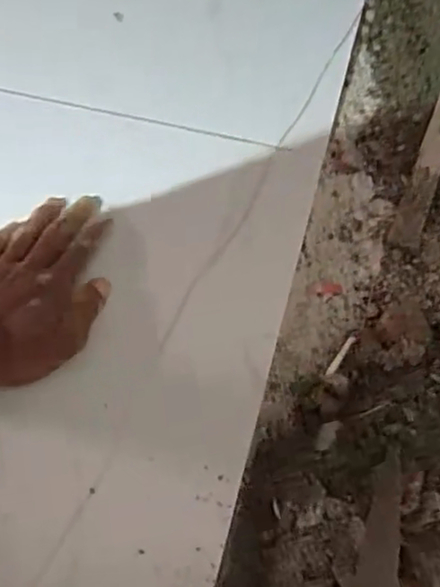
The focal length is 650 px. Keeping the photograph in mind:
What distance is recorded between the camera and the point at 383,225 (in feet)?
2.03

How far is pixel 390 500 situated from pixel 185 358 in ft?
0.63

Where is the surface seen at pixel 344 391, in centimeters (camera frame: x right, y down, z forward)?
(9.9, 7.8, 51.0)

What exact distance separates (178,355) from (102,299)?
0.08 metres

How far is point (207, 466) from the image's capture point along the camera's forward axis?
481 millimetres

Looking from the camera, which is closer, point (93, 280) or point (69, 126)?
point (93, 280)

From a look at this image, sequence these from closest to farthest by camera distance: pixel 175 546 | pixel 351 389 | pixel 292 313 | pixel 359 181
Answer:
pixel 175 546
pixel 351 389
pixel 292 313
pixel 359 181

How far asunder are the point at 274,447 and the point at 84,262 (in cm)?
21.9

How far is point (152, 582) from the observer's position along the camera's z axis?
1.446 feet

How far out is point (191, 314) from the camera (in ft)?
1.78

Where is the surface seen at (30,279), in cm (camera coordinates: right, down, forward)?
(-15.3, -1.1, 53.0)

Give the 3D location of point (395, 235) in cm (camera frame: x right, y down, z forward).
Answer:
(16.4, -5.3, 61.2)

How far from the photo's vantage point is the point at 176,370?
20.45 inches

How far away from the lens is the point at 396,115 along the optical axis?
681 millimetres

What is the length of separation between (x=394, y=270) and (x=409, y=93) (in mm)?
214

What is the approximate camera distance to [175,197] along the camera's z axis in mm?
605

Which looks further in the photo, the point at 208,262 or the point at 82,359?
the point at 208,262

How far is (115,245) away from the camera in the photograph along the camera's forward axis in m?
0.57

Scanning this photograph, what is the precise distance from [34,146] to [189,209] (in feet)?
0.62

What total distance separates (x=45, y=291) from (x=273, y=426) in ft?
0.70

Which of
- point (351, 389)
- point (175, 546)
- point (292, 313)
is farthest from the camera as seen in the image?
point (292, 313)

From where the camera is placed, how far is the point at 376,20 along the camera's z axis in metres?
0.73

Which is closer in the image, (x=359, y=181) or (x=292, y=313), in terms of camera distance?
(x=292, y=313)
